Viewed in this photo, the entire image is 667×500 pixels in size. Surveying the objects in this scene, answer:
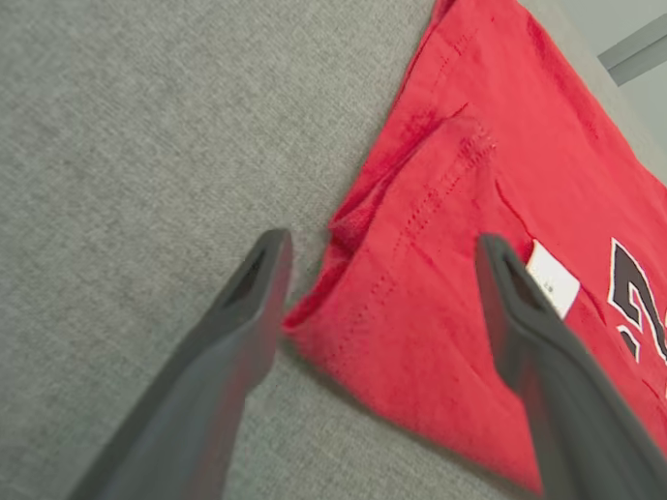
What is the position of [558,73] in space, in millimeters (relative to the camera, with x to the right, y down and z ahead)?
(123, -97, 247)

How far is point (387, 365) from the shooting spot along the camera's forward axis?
13.8 cm

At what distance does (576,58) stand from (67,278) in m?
0.326

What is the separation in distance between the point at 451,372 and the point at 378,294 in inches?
1.33

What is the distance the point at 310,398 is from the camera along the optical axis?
0.407 feet

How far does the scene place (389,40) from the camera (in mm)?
176

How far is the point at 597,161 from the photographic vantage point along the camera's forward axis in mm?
246

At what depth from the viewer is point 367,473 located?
128mm

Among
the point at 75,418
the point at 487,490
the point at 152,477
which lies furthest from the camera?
the point at 487,490

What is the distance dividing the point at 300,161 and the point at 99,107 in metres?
0.052

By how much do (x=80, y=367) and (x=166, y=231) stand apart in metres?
0.034

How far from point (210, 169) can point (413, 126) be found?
80 millimetres

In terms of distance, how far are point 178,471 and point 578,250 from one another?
19.5 centimetres

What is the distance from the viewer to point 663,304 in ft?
0.789

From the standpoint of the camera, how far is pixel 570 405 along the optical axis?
68 millimetres

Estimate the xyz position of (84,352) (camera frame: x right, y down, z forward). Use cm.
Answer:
(-5.0, 2.1, 10.1)

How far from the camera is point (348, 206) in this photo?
0.472ft

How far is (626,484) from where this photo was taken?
0.191ft

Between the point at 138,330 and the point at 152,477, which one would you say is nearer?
the point at 152,477

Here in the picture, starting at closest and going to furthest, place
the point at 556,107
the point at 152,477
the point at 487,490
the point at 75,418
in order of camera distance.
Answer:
the point at 152,477
the point at 75,418
the point at 487,490
the point at 556,107

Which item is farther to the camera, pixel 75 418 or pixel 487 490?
pixel 487 490

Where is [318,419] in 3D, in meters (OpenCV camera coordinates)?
(-0.003, 0.043, 0.124)

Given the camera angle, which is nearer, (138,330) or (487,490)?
(138,330)
